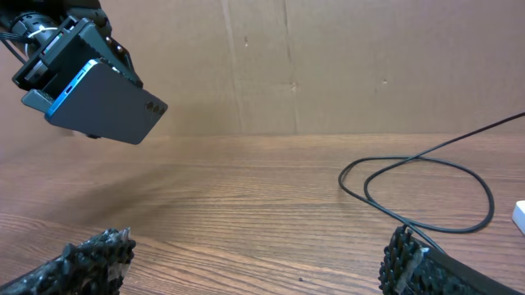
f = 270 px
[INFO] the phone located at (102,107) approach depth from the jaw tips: 0.203 m
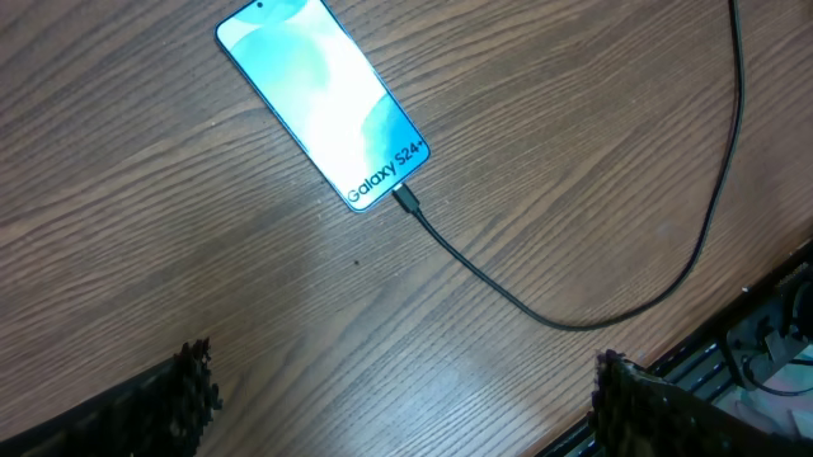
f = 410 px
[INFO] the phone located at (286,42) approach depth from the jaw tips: 0.238 m
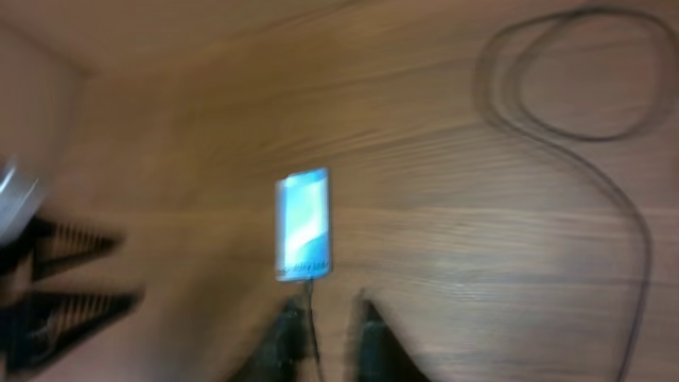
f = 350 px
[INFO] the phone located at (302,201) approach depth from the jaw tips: 0.397 m
